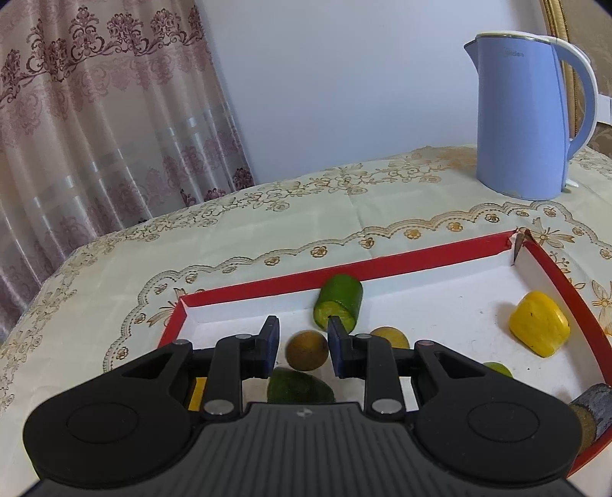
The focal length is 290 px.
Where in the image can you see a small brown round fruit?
[307,352]

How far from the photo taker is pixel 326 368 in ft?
0.619

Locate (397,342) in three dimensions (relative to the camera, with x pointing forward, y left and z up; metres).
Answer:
(0.164, -0.058, -0.055)

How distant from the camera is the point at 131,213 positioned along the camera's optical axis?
0.839 m

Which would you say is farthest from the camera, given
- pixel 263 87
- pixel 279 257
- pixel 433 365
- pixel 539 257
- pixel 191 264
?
pixel 263 87

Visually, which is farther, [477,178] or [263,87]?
[263,87]

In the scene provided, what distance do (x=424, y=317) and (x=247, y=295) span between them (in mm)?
146

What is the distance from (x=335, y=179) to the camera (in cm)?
47.6

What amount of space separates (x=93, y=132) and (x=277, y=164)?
0.775m

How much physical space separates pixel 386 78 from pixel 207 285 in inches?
38.08

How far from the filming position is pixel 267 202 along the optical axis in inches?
17.77

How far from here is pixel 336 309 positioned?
19.9cm

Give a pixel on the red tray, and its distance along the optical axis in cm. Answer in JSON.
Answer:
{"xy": [383, 264], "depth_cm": 22.2}

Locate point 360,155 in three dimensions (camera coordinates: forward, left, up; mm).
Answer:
(1080, -226, 392)

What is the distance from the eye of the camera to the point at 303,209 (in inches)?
15.97

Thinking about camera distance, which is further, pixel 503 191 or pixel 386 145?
pixel 386 145

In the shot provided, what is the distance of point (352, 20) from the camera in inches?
29.98

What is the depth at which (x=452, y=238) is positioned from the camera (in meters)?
0.273

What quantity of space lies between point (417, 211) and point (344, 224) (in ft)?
0.310
